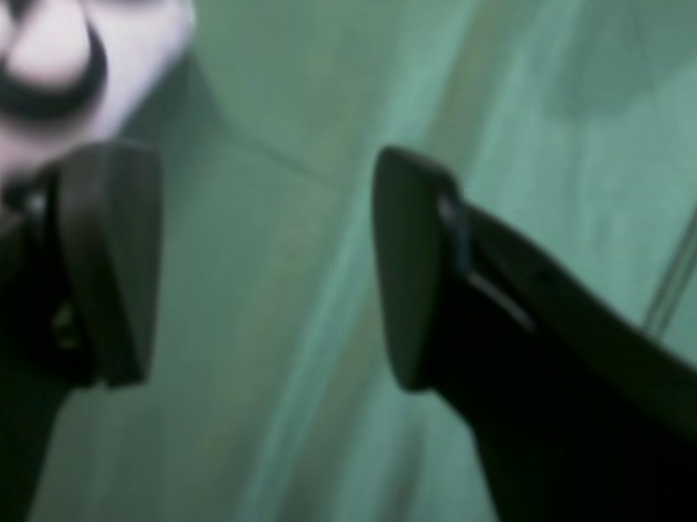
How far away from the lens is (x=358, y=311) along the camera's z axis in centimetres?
22.5

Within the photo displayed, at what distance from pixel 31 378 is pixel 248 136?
0.478 feet

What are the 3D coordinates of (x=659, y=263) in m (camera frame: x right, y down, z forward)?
(0.132, 0.000, 0.269)

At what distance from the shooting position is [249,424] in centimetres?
21.2

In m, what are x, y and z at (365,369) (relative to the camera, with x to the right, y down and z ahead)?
(0.005, 0.041, 0.227)

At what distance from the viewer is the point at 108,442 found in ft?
0.64

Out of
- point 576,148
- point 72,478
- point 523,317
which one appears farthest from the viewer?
point 576,148

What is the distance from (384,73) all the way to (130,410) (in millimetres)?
160

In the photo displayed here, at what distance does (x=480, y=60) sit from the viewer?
0.24 metres

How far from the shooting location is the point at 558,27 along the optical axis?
25.4 cm

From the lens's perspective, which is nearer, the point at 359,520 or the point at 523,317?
the point at 523,317

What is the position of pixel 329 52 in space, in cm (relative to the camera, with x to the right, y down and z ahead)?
(-0.8, -8.1, 22.0)

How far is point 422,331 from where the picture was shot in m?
0.09

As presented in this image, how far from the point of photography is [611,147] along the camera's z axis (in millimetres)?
262

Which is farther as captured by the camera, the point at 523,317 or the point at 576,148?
the point at 576,148

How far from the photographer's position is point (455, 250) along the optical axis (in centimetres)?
8.6

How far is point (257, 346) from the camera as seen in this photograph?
213mm

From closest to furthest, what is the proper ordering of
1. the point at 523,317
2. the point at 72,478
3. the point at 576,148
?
the point at 523,317 < the point at 72,478 < the point at 576,148

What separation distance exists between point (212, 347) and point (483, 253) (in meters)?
0.14

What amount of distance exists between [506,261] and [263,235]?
139 millimetres

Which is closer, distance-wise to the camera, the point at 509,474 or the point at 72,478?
the point at 509,474

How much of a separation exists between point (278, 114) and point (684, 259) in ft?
0.62

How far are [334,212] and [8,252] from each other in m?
0.15
